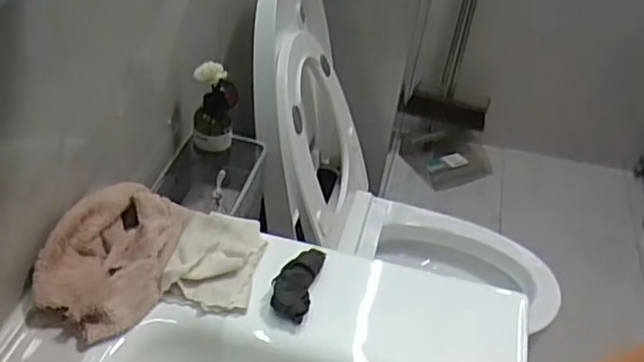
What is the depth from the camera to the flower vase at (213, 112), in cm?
88.2
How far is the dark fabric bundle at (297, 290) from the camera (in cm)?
63.7
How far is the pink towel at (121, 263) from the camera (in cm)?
64.3
